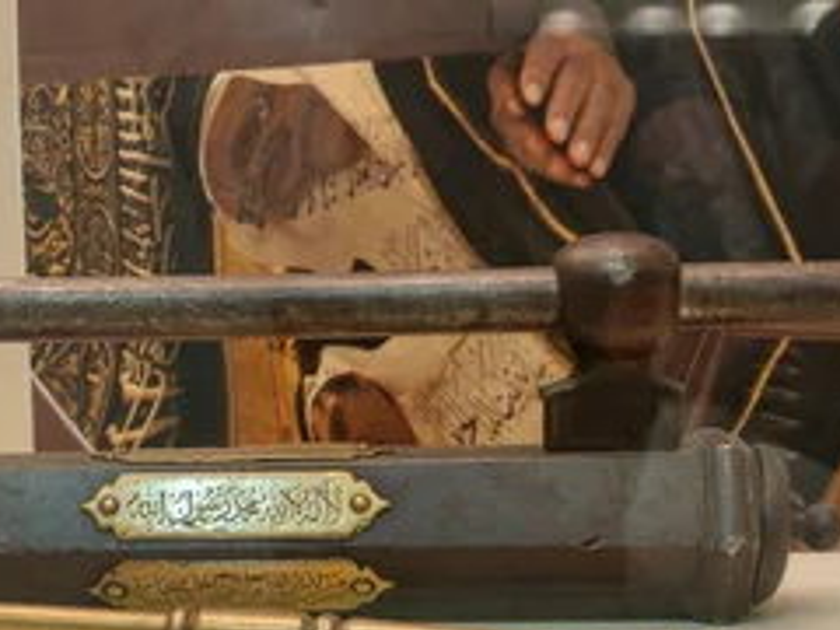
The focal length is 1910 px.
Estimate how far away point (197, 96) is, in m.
0.703
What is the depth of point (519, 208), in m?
0.681
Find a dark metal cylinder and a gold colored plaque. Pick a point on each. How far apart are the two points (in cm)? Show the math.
Dark metal cylinder: pixel (533, 302), depth ≈ 50.5 cm
Gold colored plaque: pixel (236, 505), depth ≈ 49.9 cm
Gap across the image ≈ 9.5 cm
Depth gap = 50.5 − 49.9 = 0.6 cm
Total distance = √(gap across the image² + depth gap²) = √(9.5² + 0.6²) = 9.5 cm
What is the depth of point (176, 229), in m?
0.715
